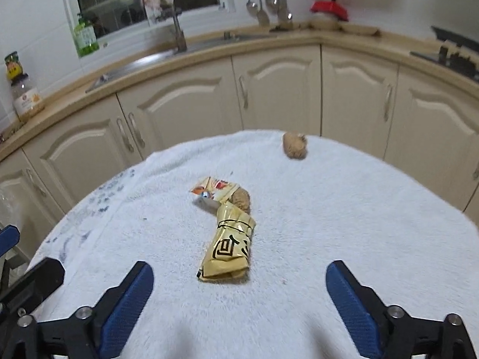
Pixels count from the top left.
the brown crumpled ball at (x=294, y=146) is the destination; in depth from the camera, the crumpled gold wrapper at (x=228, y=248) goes farther
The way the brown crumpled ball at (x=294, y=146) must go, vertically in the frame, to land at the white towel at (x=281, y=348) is down.
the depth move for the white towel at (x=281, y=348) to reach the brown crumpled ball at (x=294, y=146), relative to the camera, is farther
